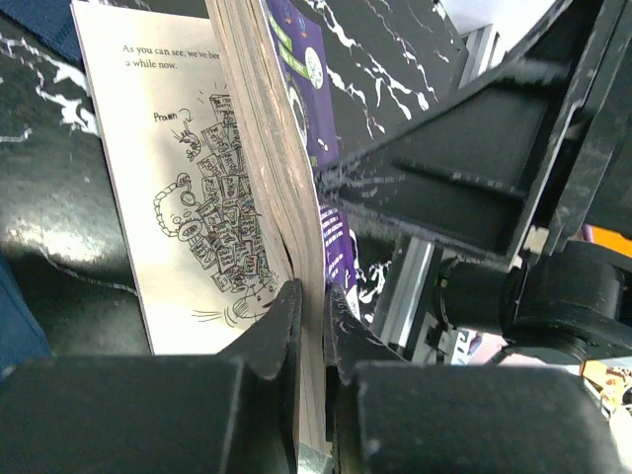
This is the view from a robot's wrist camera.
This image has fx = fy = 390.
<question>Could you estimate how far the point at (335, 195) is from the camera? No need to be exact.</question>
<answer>6 inches</answer>
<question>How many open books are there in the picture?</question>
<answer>Just one</answer>
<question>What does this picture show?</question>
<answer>A black gripper is holding an open book with printed text and line drawings above a dark surface with white marble-like veins.</answer>
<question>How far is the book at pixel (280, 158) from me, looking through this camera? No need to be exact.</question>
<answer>5 inches</answer>
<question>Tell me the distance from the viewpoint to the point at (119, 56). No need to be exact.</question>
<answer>7 inches</answer>
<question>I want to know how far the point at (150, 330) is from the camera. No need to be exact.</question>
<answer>8 inches</answer>
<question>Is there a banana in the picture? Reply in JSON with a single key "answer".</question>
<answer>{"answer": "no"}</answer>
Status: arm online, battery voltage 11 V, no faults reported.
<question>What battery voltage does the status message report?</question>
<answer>11 V</answer>
